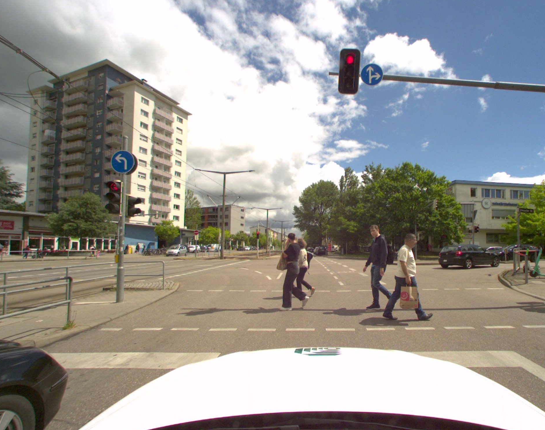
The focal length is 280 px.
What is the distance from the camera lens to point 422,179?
33.3 meters

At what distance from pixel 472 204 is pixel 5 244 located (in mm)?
66389

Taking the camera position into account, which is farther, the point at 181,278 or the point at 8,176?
the point at 8,176

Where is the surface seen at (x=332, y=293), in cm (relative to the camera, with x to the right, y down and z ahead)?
(181, 234, 808)

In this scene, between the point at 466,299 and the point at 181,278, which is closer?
the point at 466,299

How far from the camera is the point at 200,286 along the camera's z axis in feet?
34.1

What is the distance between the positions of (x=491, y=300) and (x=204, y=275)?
12246 millimetres

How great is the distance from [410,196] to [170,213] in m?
56.4

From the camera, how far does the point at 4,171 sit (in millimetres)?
63994

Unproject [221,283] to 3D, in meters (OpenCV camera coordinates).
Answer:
(-1.88, 2.62, 11.07)

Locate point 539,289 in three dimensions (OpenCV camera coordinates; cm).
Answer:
(794, 214, 712)

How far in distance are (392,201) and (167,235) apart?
120 feet

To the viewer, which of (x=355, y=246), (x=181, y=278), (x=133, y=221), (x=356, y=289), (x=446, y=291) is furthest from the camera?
(x=133, y=221)

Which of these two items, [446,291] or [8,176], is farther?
[8,176]

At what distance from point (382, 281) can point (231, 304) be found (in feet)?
12.4

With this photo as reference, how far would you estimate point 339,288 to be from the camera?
29.9 feet

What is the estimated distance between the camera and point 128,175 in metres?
8.14

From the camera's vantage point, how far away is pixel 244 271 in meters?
16.1

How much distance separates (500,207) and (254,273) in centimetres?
3972

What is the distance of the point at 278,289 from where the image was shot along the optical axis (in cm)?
927

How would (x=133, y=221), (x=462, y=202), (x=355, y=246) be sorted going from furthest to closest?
(x=133, y=221), (x=355, y=246), (x=462, y=202)

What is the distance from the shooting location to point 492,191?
120ft

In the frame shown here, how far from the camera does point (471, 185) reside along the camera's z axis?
1439 inches
